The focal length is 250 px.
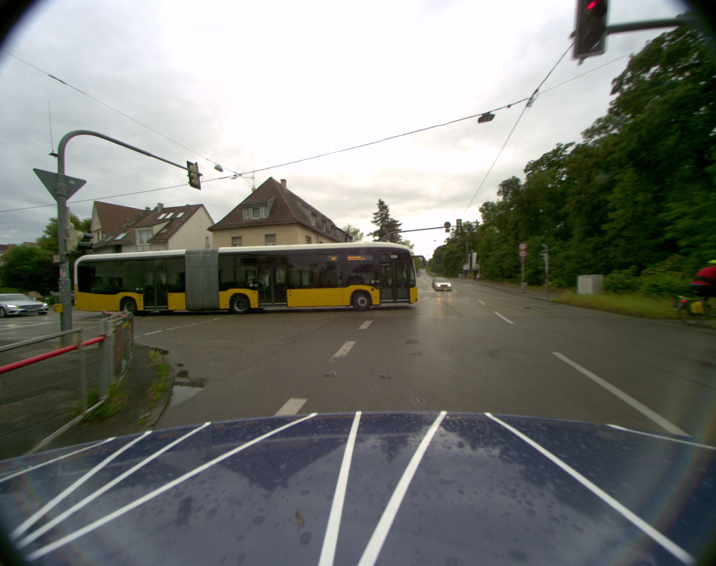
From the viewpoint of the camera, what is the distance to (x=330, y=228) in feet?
120

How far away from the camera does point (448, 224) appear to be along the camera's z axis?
2063 cm

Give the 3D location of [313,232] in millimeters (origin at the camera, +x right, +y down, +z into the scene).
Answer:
(-5229, -6077, 28624)

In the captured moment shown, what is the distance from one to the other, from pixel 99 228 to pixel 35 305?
118ft

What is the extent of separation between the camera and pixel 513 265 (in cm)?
3365

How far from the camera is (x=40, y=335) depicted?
9.35 metres

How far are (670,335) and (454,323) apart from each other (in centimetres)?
492

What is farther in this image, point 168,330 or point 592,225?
point 592,225

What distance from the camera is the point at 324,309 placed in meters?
14.3

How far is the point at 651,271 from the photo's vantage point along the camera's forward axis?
1464 cm

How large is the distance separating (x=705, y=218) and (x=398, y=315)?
51.7 ft

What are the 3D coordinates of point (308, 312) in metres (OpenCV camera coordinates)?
(-2.72, 1.42, 13.36)

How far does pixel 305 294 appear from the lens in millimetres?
12045

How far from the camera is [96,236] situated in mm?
43421

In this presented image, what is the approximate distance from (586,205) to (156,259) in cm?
3341

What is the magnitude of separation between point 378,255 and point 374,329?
5157 mm

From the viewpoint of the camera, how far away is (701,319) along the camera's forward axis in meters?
7.07

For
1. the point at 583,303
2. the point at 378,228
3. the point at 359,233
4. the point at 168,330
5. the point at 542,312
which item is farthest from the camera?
the point at 378,228

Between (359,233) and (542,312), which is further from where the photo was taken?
(359,233)

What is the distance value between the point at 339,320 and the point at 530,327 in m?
7.50

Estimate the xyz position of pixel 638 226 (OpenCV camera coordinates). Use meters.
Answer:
(19.69, -4.16, 17.75)

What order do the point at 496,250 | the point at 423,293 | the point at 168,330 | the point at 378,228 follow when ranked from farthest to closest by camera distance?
1. the point at 378,228
2. the point at 496,250
3. the point at 423,293
4. the point at 168,330

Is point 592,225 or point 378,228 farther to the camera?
point 378,228
